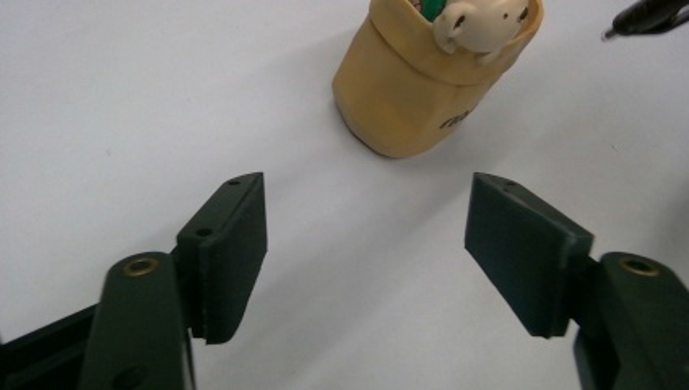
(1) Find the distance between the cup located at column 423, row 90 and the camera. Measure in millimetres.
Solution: 152 millimetres
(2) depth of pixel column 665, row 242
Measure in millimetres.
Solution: 220 millimetres
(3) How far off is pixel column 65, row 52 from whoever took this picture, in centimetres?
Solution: 18.1 centimetres
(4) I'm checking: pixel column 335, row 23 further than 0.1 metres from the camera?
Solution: Yes
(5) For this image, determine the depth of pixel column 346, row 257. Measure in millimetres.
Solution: 168 millimetres
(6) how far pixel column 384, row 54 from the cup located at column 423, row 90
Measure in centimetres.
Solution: 2.3 centimetres
